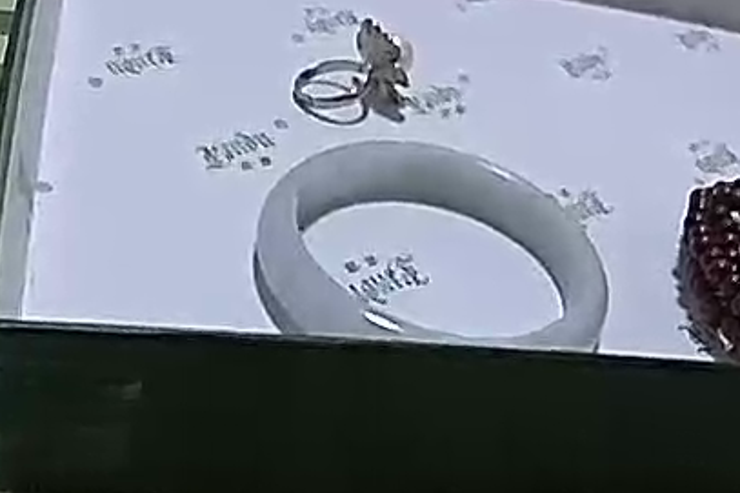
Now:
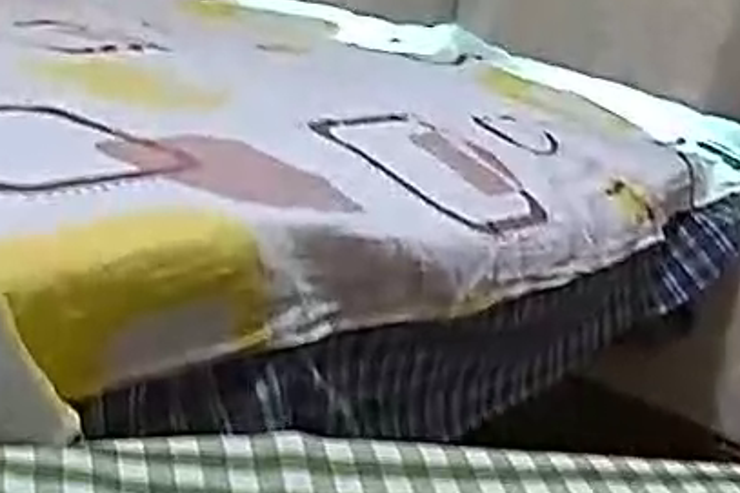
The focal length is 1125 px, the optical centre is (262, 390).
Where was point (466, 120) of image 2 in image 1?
out of view
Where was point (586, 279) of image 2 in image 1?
out of view
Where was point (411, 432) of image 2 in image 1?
out of view
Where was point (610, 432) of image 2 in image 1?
out of view
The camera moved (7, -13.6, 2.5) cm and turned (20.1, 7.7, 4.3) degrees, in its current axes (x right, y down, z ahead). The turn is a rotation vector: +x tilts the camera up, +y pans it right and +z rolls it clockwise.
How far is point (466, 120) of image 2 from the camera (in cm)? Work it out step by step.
Match in image 1: out of view, so can't triangulate
Depth by eye ~ 133.9 cm
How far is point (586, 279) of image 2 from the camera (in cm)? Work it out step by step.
Match in image 1: out of view, so can't triangulate
Depth by eye ~ 121.5 cm
